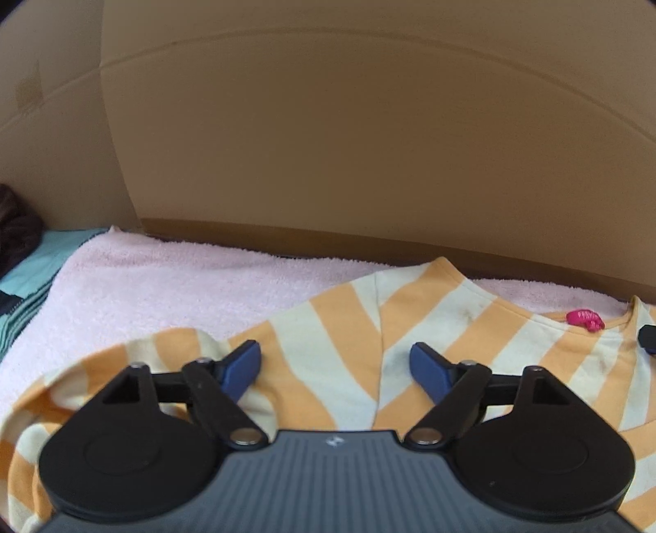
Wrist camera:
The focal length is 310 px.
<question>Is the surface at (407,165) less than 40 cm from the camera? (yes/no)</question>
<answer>Yes</answer>
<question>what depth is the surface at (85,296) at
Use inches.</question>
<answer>7.1 in</answer>
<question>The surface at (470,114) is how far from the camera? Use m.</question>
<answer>0.152 m</answer>
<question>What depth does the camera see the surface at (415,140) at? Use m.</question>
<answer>0.170 m</answer>
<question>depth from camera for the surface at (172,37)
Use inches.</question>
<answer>5.3 in</answer>
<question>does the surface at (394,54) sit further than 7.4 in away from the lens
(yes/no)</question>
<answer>No</answer>
